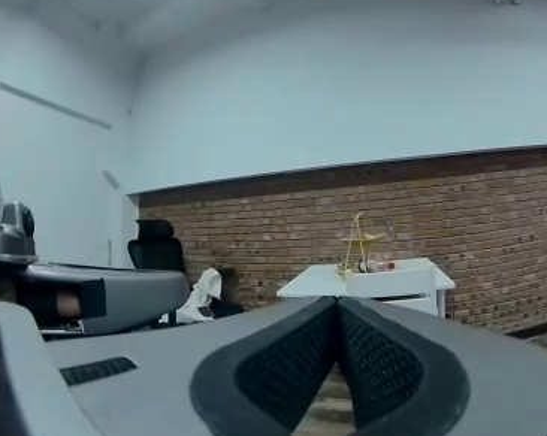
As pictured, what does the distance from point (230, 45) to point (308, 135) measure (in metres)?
1.274

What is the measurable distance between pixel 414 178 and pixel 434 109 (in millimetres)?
484

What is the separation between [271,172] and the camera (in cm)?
161.5

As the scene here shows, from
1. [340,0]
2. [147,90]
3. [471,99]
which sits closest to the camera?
[471,99]

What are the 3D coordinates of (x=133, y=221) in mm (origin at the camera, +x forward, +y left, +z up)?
(2481, 1555, -67)

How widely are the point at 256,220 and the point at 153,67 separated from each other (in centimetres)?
226.5

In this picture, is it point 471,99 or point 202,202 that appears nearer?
point 471,99

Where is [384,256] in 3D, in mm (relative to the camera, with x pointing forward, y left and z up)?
(1388, -726, -272)

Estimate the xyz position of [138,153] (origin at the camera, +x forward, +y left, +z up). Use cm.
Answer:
(233.2, 147.6, 64.7)

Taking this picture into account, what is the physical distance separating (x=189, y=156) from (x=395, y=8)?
212.7cm

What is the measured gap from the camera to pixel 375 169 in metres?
1.405

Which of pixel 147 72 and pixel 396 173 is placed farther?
pixel 147 72

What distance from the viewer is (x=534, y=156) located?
0.867 meters

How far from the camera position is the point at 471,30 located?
0.901 m

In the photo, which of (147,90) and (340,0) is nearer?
(340,0)

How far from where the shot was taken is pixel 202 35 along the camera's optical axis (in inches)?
78.84

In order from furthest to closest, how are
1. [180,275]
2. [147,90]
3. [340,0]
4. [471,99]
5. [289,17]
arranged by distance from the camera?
1. [147,90]
2. [289,17]
3. [340,0]
4. [471,99]
5. [180,275]

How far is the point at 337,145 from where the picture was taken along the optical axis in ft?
4.587

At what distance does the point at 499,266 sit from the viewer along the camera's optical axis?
1.027 m

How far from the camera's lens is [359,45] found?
1301mm

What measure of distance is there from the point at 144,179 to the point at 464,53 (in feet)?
9.875

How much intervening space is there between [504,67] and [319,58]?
55.12 inches

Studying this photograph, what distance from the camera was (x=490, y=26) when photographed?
81.6 centimetres
